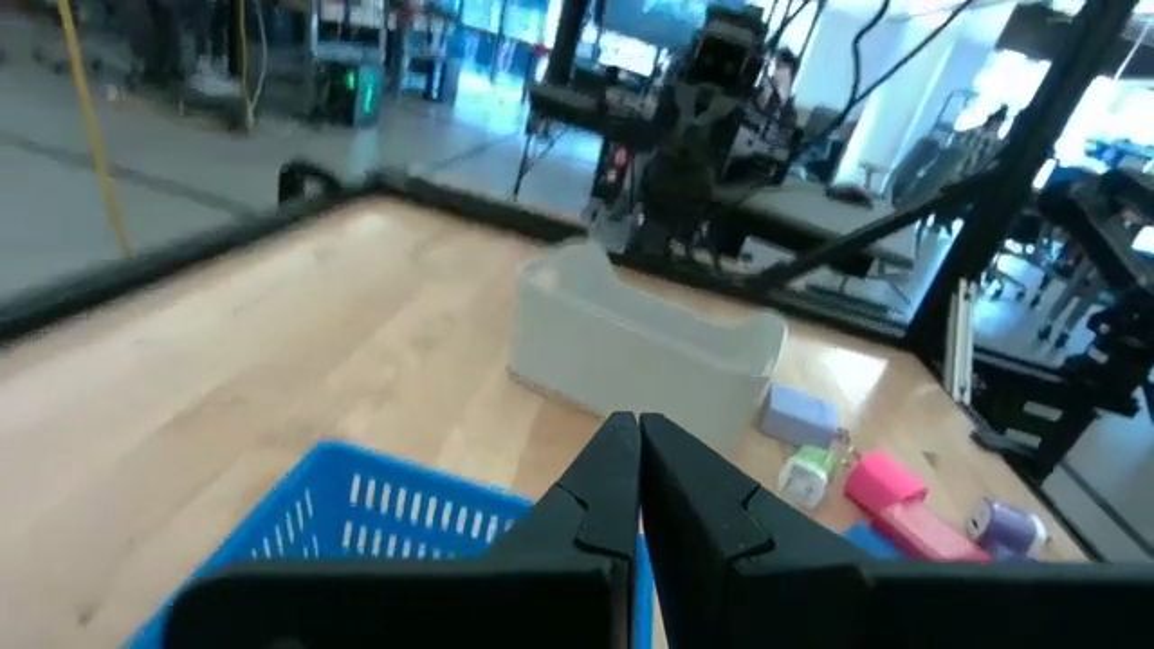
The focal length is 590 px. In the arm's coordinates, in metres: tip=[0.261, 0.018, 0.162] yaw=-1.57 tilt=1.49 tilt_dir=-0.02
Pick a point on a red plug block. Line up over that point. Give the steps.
Red plug block: pixel (884, 485)
Spot straight below the gripper: below the image
Offset right in the image ≈ 0.242 m
Offset up in the image ≈ 0.231 m
Image right, in the arm's axes = (cos(yaw), sin(yaw)) = (cos(-1.57), sin(-1.57)) = (0.001, -1.000)
Image up, in the arm's axes = (-sin(yaw), cos(yaw)) = (1.000, 0.001)
Move = offset right * image right + offset up * image up = 0.242 * (0.001, -1.000) + 0.231 * (1.000, 0.001) = (0.231, -0.242) m
Target = tip + move = (0.261, 0.018) + (0.231, -0.242) = (0.492, -0.224) m
Length of the move = sqrt(0.231^2 + (-0.242)^2) = 0.335 m
Already lined up (within 0.02 m)? 0.335 >= 0.02, so no
